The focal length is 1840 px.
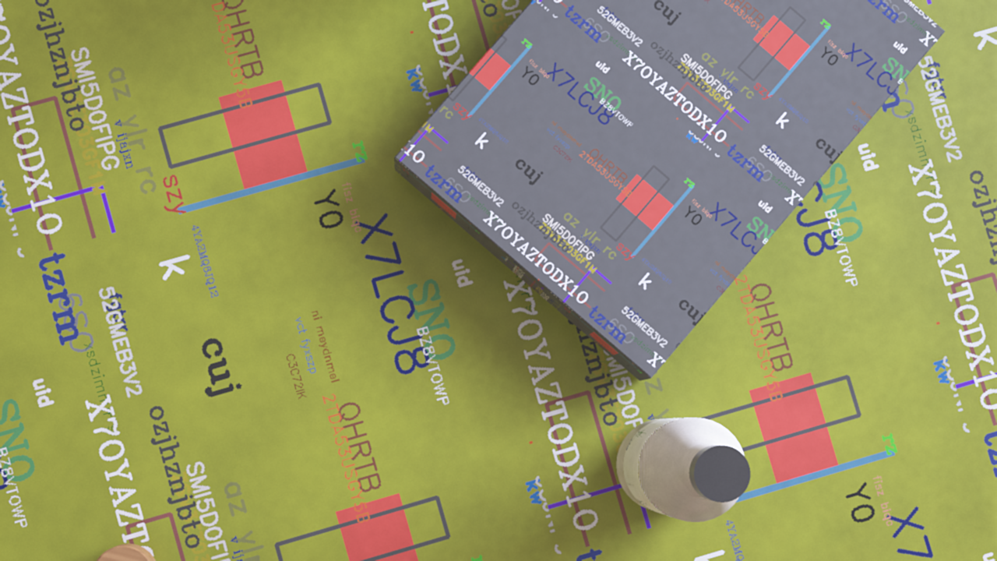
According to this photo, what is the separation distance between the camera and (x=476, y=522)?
1.188 metres

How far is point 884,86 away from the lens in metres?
1.164

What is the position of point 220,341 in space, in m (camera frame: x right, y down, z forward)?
(-0.180, 0.040, 1.189)

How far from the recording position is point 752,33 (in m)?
1.163

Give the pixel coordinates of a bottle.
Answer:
(683, 467)

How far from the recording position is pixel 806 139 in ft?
3.803

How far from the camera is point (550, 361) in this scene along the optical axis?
119.8 centimetres

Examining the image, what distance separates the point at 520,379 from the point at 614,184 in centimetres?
14.5

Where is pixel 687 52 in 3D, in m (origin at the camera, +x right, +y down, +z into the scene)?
(0.119, -0.144, 1.160)

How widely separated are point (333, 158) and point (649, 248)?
218 mm

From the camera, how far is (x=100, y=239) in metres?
1.191

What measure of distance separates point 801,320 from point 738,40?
0.190 m

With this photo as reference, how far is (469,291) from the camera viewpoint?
1.199 meters

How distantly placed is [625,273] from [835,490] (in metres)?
0.207

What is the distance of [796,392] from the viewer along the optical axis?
1.204 meters
